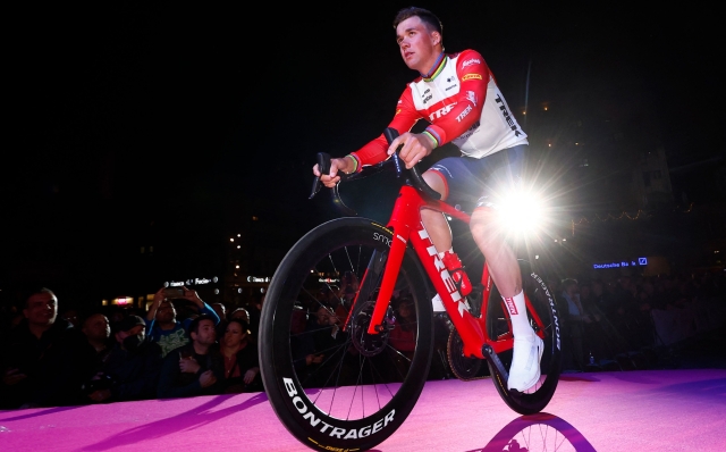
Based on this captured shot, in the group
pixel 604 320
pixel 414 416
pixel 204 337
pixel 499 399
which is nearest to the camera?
pixel 414 416

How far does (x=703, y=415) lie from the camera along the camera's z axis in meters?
2.41

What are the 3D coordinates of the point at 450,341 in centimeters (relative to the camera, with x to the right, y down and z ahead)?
(46, 61, 247)

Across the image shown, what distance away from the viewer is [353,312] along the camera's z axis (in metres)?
1.87

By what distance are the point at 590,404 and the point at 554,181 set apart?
98.9ft

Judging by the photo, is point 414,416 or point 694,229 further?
point 694,229

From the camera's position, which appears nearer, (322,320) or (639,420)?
(639,420)

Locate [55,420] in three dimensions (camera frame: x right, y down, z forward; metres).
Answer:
(-1.58, 1.00, 2.41)

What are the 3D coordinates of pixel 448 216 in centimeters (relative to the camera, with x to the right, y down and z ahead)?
(48, -5, 264)

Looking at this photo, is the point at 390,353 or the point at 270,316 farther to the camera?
the point at 390,353

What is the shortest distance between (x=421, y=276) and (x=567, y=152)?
108 ft

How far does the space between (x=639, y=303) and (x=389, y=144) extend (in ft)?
42.4

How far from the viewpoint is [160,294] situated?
6203 millimetres

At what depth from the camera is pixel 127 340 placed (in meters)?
5.47

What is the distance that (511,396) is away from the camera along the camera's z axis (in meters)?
2.43

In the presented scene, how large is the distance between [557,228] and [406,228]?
1065 inches

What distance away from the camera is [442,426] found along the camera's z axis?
7.34ft

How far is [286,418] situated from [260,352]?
8.9 inches

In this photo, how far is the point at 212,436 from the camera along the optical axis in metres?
2.04

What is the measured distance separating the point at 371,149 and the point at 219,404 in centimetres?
179

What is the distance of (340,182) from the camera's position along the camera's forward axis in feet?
7.09

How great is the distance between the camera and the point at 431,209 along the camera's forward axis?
243 cm

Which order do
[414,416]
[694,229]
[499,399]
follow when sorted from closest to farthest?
[414,416], [499,399], [694,229]
